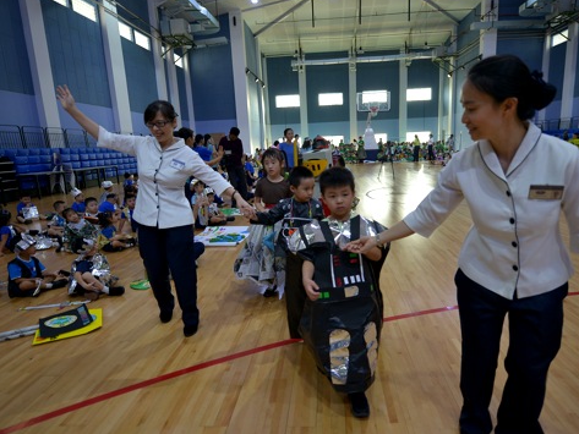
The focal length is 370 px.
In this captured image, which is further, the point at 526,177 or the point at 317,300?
the point at 317,300

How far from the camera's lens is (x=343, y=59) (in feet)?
76.5

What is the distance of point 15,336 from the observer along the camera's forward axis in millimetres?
2992

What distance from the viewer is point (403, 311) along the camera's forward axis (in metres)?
2.96

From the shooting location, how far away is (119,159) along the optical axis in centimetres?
1440

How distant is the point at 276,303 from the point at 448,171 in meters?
2.31

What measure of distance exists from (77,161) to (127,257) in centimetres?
815

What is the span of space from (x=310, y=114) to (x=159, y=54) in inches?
471

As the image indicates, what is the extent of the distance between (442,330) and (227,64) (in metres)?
19.3

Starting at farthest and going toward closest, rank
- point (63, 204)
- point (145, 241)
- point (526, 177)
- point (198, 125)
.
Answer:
point (198, 125) → point (63, 204) → point (145, 241) → point (526, 177)

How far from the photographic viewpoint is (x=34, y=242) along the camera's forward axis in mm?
3975

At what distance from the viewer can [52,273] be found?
4.45 metres

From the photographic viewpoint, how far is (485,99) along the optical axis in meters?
1.15

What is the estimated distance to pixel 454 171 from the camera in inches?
53.2

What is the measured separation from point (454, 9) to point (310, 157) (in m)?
15.3

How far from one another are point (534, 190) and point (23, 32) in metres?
13.3

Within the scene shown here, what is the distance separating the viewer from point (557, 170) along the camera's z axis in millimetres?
1120

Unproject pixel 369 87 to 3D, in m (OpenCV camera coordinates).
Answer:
(5.64, -9.13, 25.88)

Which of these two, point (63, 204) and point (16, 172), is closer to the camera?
point (63, 204)

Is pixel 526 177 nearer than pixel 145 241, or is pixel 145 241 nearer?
pixel 526 177

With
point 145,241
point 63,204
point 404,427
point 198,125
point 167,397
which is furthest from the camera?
point 198,125

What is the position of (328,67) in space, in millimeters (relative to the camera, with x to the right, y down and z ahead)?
(2785, -10444, 25865)

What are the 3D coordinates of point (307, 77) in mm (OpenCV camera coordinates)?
(1344, -9859, 26201)
